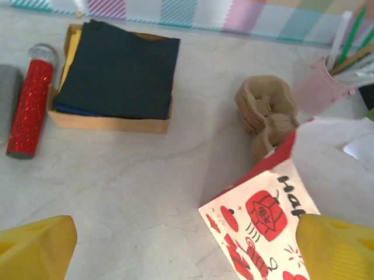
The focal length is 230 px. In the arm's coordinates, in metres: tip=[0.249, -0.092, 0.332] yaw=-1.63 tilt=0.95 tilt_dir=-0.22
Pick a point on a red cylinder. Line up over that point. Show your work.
Red cylinder: pixel (29, 108)
Spot straight below the gripper: (142, 251)
Error right in the image ≈ -0.211 m
Error up in the image ≈ 0.221 m
Image right, in the arm's axes = (cos(yaw), sin(yaw)) = (cos(-1.63), sin(-1.63)) = (-0.059, -0.998)
Image up, in the arm's axes = (-sin(yaw), cos(yaw)) = (0.998, -0.059)
Move = error right * image right + error up * image up = -0.211 * (-0.059, -0.998) + 0.221 * (0.998, -0.059) = (0.233, 0.198) m
New position = tip + move = (0.249, -0.092) + (0.233, 0.198) = (0.482, 0.106) m
Length of the move = sqrt(0.233^2 + 0.198^2) = 0.306 m
Lined up before moving (within 0.02 m)? 0.306 >= 0.02, so no
